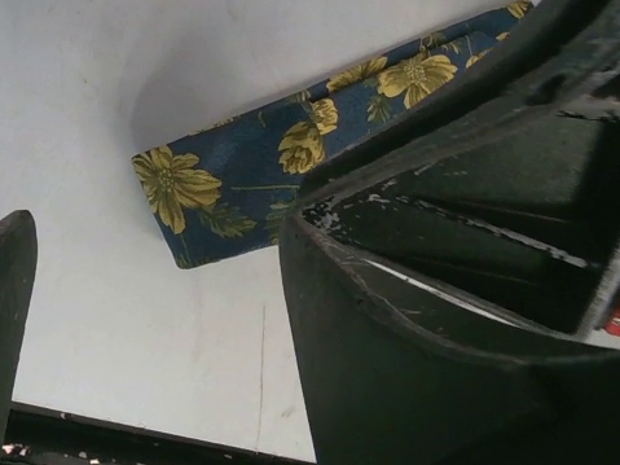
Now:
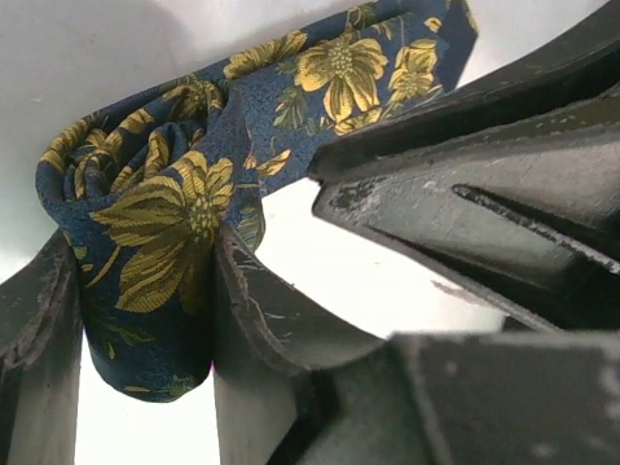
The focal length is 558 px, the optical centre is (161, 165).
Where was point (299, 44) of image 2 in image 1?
[381, 65]
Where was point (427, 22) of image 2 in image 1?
[500, 36]
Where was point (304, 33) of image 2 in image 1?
[385, 57]
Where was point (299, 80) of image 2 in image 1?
[381, 90]
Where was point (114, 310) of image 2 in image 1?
moved
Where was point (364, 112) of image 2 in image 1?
hidden
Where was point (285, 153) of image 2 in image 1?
hidden
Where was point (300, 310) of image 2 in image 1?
on the gripper
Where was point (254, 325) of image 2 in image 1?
on the gripper
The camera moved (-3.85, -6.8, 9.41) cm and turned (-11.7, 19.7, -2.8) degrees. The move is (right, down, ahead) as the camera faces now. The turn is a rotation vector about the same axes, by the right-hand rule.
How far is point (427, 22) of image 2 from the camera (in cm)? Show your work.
Same point in image 1: (500, 36)
Lens distortion: small
Corrected for the turn = (500, 36) rotated by (11.7, -19.7, 2.8) degrees = (295, -54)
Shift in x = 295 - 427 = -132 px
Pixels from centre = 295 - 161 = 134 px
Depth = (focal length × move right - pixels from centre × move ahead) / shift = (558 × (-3.85) - 134 × 9.41) / (-132) = (-2148.3 - 1260.94) / (-132) = -3409.24 / (-132) = 25.8 cm
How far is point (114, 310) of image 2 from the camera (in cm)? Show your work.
Same point in image 1: it moved, so can't triangulate
Estimated depth ≈ 11.4 cm
